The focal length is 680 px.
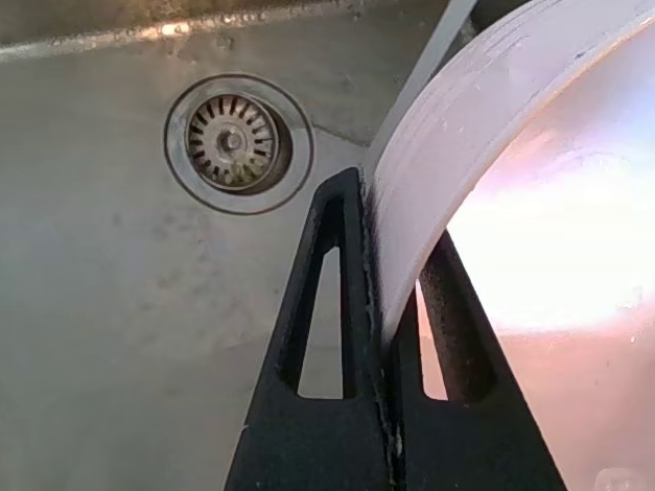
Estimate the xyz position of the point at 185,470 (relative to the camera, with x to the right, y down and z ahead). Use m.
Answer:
(-0.095, 0.151, 0.454)

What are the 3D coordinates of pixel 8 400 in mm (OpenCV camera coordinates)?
(-209, 102, 437)

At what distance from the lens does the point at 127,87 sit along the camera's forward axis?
51.0 centimetres

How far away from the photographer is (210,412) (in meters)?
0.47

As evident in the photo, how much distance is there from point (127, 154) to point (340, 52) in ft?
0.65

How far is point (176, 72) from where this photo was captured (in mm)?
524

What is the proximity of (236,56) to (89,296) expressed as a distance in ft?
0.73

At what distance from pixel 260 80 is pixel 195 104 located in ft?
0.19

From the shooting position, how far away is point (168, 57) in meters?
0.52

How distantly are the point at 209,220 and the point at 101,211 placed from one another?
78mm

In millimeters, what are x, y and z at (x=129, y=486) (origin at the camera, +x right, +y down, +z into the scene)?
(-130, 158, 444)

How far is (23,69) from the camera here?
49.0cm

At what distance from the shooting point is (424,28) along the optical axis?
590 mm

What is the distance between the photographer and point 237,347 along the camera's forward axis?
1.595ft

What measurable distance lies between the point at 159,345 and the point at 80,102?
0.19 meters

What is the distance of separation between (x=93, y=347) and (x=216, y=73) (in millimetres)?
231

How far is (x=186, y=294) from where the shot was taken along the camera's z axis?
0.49 meters

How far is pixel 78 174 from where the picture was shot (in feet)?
1.59
